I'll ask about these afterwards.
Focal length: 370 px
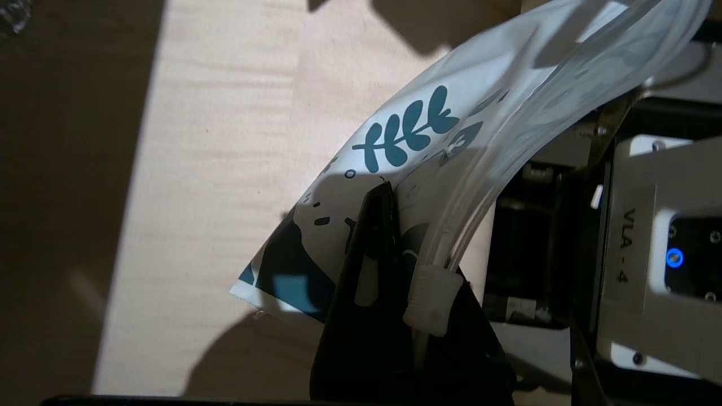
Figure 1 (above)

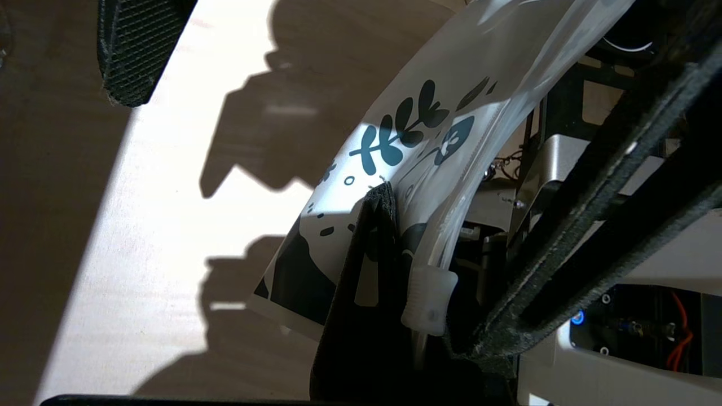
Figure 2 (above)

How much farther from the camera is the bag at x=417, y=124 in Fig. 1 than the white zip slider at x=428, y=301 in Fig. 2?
0.064 m
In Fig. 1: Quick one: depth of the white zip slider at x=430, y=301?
~0.074 m
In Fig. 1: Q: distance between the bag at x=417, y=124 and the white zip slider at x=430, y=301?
~0.082 m
